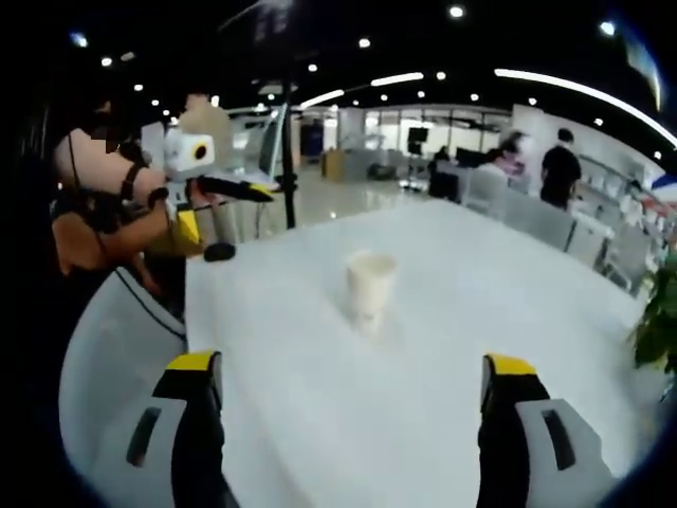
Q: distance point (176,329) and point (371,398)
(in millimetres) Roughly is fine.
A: 338
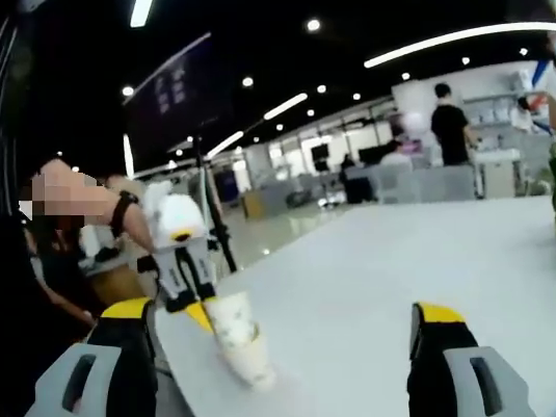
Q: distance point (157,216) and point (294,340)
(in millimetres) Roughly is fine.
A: 332
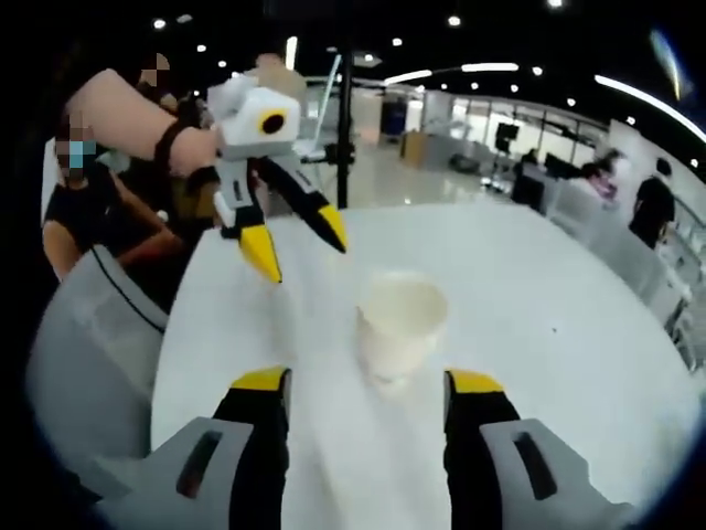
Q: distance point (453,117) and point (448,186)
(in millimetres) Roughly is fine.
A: 1923
